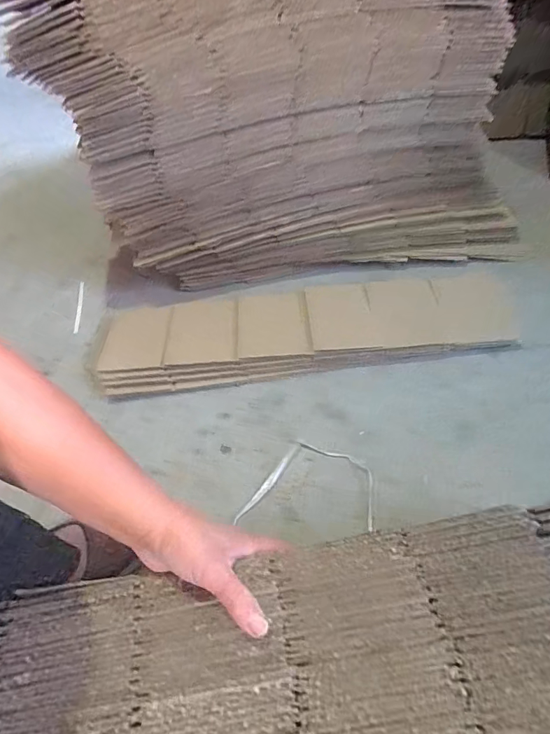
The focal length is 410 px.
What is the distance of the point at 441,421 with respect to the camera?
570 mm

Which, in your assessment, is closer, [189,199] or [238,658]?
[238,658]

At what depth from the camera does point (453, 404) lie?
585 mm

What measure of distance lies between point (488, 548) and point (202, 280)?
0.600 m

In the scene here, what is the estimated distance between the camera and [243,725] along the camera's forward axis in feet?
0.917

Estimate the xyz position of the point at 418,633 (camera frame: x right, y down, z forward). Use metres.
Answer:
(0.105, 0.196, 0.305)

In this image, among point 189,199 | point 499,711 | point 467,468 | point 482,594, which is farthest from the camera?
point 189,199

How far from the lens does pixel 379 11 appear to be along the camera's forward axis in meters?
1.203

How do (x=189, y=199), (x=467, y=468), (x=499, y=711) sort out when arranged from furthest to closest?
(x=189, y=199), (x=467, y=468), (x=499, y=711)

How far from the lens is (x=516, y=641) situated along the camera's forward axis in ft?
0.971

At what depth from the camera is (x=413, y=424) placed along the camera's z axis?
1.892 ft

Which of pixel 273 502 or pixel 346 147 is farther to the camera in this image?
pixel 346 147

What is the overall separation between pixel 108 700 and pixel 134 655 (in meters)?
0.029

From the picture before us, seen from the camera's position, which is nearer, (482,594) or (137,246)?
(482,594)

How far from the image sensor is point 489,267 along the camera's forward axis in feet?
2.554

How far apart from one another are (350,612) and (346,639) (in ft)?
0.058

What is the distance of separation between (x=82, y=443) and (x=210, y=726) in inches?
8.45

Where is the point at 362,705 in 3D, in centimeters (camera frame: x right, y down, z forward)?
(5.9, 23.0, 28.1)

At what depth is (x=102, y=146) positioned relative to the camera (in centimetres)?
58.1

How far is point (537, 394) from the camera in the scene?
1.931 ft

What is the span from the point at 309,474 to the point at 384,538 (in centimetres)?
20.5

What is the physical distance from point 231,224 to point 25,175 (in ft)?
2.822

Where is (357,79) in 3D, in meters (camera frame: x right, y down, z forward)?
(0.164, -0.567, 0.817)
